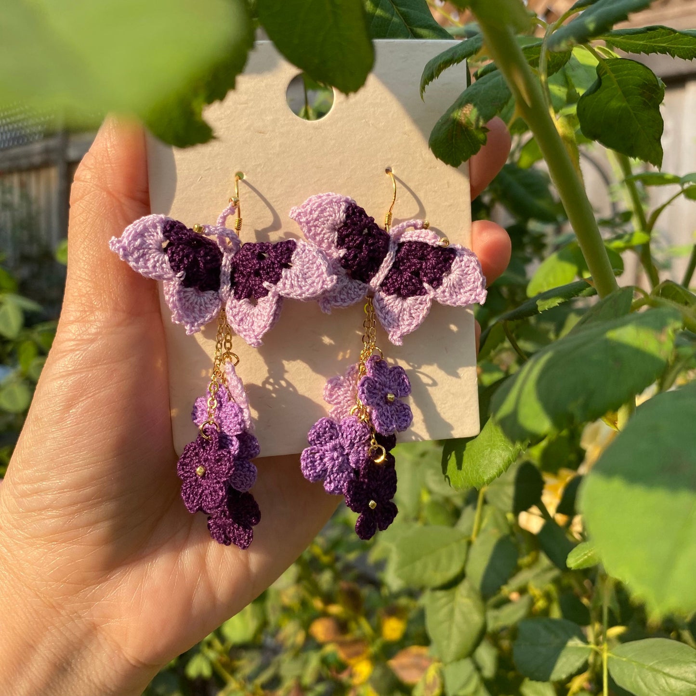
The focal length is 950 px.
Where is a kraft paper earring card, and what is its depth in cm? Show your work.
Pixel: (291, 182)
Edge pixels: (270, 43), (305, 447)
Apparent span = sqrt((305 - 270)**2 + (447 - 43)**2) = 406 px
Real span ~ 10.0 cm
Distance from the camera = focal length * real span / apparent span = 950 * 10.0 / 406 = 23.4 cm
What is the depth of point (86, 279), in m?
0.247
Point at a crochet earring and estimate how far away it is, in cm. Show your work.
Pixel: (237, 308)
Edge pixels: (229, 542), (237, 172)
Apparent span = sqrt((237 - 229)**2 + (542 - 172)**2) = 370 px
Real span ~ 8.9 cm
Distance from the camera = focal length * real span / apparent span = 950 * 8.9 / 370 = 22.9 cm
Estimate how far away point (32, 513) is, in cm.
26.0
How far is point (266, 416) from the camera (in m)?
0.235
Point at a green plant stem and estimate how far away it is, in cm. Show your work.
Pixel: (548, 148)
Edge pixels: (483, 0), (613, 290)
Apparent span = sqrt((613 - 483)**2 + (290 - 0)**2) = 318 px
Real span ~ 6.1 cm
Distance from the camera = focal length * real span / apparent span = 950 * 6.1 / 318 = 18.2 cm
